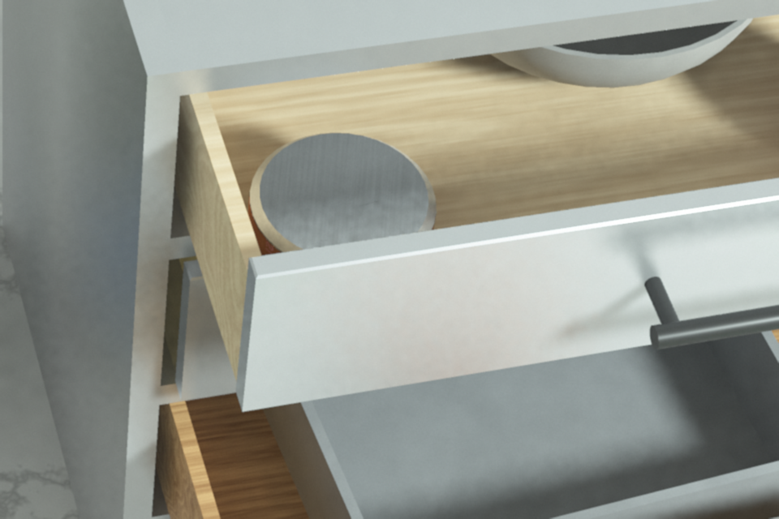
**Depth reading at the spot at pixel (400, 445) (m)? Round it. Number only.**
1.5

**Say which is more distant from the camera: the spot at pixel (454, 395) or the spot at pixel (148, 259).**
spot at pixel (454, 395)

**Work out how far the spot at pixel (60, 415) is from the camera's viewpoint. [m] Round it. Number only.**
1.7

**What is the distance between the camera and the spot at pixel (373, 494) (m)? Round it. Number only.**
1.5

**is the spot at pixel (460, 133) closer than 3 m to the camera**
Yes

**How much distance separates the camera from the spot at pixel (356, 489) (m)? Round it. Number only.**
1.5

